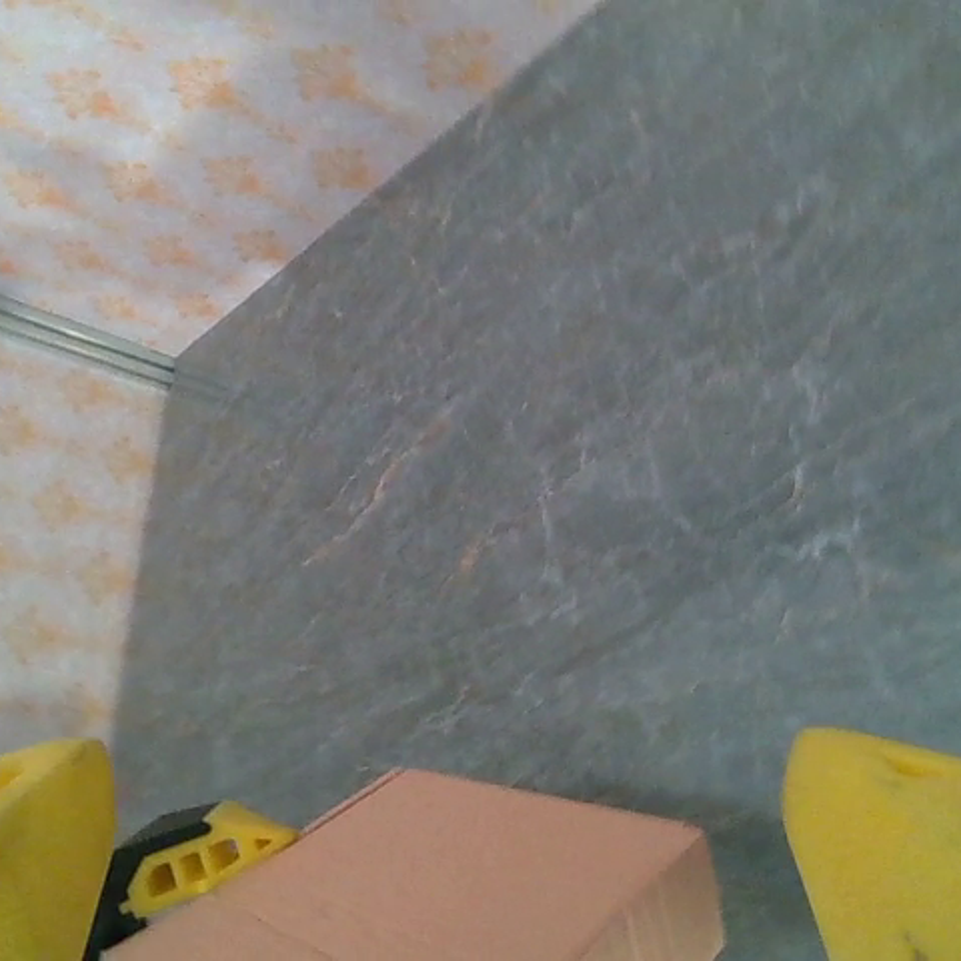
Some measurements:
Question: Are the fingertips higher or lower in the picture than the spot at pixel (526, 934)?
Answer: higher

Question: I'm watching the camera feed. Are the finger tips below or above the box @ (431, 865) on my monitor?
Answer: above

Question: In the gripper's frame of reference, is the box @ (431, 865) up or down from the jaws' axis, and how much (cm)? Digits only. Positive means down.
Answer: 16.0

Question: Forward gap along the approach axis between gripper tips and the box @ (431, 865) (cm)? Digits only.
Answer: 10.9

